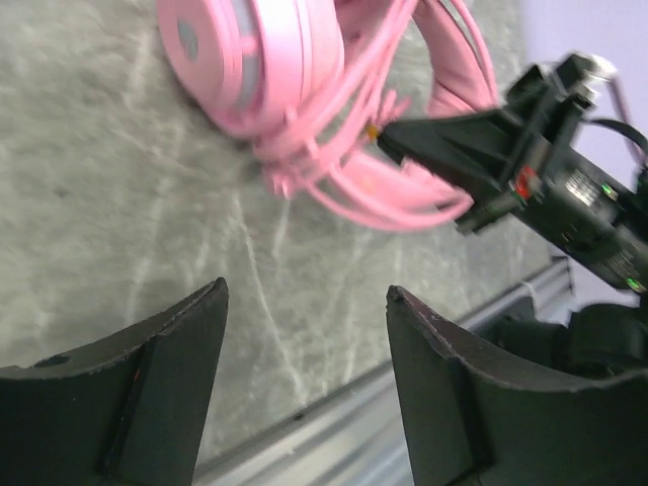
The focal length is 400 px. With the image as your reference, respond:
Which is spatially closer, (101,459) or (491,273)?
(101,459)

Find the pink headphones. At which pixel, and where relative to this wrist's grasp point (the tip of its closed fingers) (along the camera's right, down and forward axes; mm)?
(253, 62), offset (-23, -94, 16)

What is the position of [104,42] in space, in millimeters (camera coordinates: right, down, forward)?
(-109, -102, 196)

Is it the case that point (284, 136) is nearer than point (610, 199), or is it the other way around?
point (284, 136)

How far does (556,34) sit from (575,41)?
0.031 meters

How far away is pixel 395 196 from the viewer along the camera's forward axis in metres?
0.219

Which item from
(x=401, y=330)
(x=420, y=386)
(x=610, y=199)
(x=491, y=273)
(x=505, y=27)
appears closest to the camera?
(x=420, y=386)

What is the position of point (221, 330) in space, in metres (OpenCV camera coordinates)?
(-0.036, 0.030, 0.140)

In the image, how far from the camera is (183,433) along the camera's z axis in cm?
10.5

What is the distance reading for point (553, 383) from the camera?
0.194 feet

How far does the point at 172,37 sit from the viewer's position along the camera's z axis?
0.191 m

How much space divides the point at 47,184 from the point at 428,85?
1.133ft

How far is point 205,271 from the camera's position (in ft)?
0.740

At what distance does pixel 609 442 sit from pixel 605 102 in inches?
27.98

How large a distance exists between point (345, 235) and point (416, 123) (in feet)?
0.319

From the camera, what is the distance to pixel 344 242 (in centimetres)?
30.3

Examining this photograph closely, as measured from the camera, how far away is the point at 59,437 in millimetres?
58

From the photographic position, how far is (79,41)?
7.43 inches
